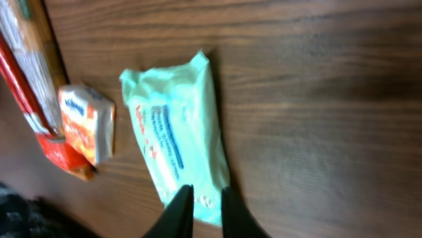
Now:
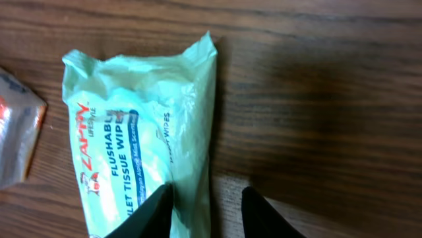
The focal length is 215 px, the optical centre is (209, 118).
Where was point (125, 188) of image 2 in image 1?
[169, 155]
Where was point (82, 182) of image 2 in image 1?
[145, 153]
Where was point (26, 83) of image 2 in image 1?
[100, 92]
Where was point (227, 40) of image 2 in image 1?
[217, 46]
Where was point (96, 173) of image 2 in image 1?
[152, 146]
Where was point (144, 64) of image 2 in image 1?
[167, 73]
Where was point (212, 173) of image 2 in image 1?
[224, 139]
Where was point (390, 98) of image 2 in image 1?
[333, 73]
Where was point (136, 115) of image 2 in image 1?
[166, 108]
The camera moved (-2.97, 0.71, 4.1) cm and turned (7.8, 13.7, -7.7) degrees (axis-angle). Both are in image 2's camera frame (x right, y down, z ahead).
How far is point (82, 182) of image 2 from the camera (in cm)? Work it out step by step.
In image 1: (145, 153)
Lens distortion: small
With the camera's turn undone = (145, 153) rotated by (-7.8, -13.7, 7.7) degrees = (73, 176)
Parallax in x = 73 - 82 = -9 px, too small to triangulate
Estimated depth: about 11.0 cm
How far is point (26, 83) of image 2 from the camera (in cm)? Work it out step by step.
In image 1: (100, 92)
Lens distortion: small
With the camera's turn undone = (100, 92) rotated by (-7.8, -13.7, 7.7) degrees = (31, 99)
Parallax in y = 99 - 83 = 16 px
Pixels from centre = 99 - 118 = -19 px
Depth = (focal length * move down - pixels from centre * move ahead) / parallax = (215 * 0.71 - (-19) * 4.1) / 16 = (152.65 - (-77.9)) / 16 = 230.55 / 16 = 14.4 cm
